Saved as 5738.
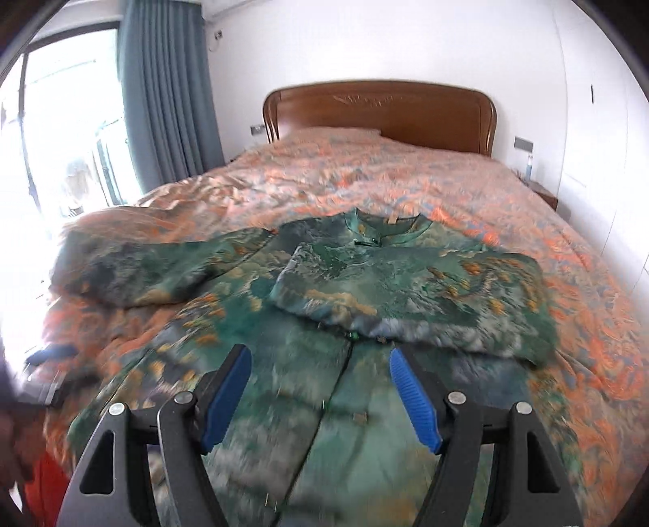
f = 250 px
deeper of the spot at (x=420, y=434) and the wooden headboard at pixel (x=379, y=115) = wooden headboard at pixel (x=379, y=115)
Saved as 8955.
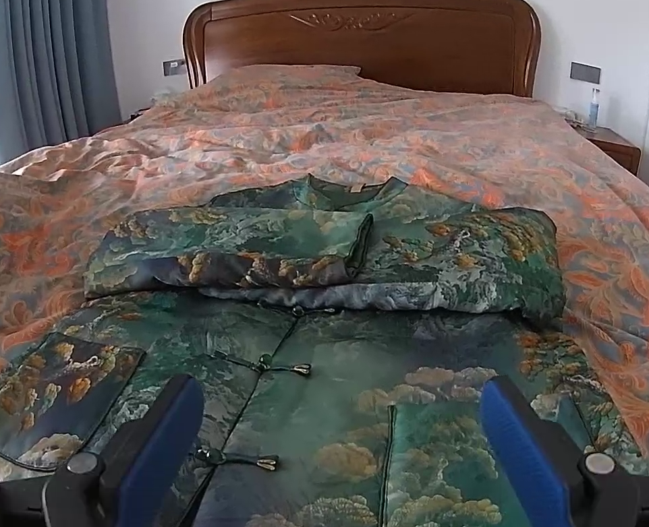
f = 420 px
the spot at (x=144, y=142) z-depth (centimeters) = 113.5
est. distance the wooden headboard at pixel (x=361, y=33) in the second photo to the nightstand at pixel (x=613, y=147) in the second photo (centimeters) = 128.4
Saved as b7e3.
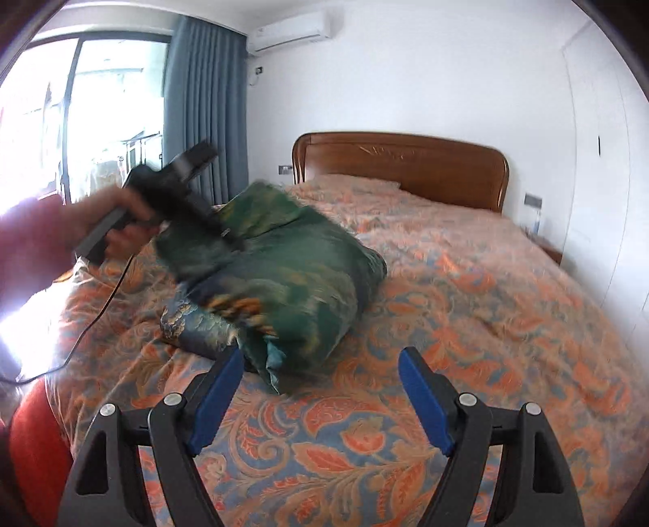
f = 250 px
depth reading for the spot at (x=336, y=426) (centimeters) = 19.6
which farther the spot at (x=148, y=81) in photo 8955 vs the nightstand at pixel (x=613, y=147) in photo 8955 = spot at (x=148, y=81) in photo 8955
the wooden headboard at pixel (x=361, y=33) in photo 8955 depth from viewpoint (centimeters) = 172.2
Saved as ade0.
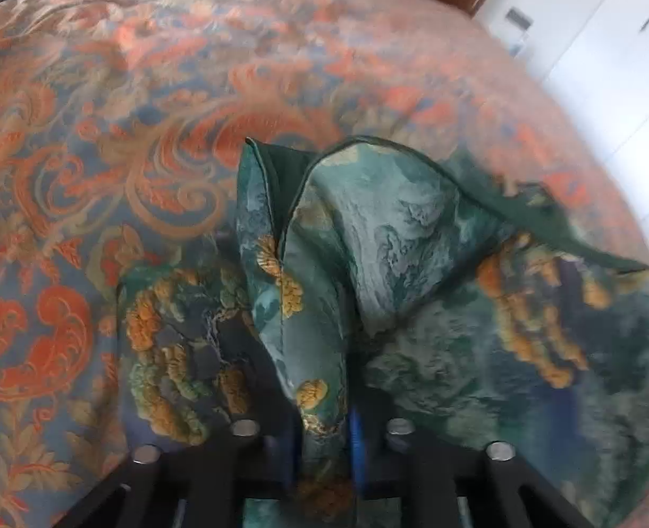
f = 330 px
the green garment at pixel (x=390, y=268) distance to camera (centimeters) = 12.2
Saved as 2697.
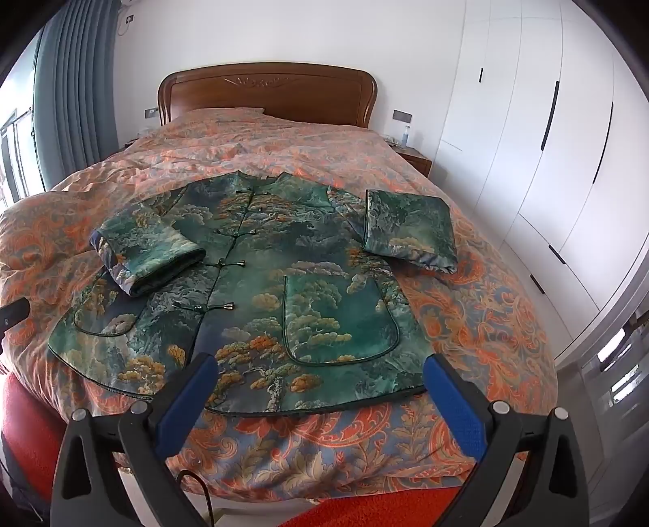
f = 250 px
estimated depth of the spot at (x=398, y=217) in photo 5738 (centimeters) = 52.3
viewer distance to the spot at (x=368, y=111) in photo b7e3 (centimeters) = 163.2
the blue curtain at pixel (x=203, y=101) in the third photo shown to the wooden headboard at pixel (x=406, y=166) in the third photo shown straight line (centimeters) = 178.5
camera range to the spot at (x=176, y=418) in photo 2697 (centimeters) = 6.5
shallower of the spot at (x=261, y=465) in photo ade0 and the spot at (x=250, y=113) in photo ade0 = spot at (x=261, y=465) in photo ade0
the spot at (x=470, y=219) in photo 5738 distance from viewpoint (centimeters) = 48.0
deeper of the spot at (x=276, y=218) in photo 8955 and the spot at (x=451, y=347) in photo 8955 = spot at (x=276, y=218) in photo 8955
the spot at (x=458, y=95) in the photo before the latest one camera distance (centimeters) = 41.5
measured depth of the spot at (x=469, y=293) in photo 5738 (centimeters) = 24.7
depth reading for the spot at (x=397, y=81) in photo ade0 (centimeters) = 36.1
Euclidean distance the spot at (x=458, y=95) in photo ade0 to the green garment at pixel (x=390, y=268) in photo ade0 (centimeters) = 42.9
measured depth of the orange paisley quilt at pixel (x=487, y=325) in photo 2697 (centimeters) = 35.9
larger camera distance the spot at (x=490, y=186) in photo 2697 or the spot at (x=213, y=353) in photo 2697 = spot at (x=490, y=186) in photo 2697
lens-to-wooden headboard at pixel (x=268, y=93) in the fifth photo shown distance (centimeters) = 148.0
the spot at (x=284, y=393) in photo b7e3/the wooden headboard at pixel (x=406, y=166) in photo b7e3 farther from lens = wooden headboard at pixel (x=406, y=166) in photo b7e3
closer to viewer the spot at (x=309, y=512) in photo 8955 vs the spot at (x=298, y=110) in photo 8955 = spot at (x=309, y=512) in photo 8955
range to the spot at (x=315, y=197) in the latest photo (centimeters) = 58.8
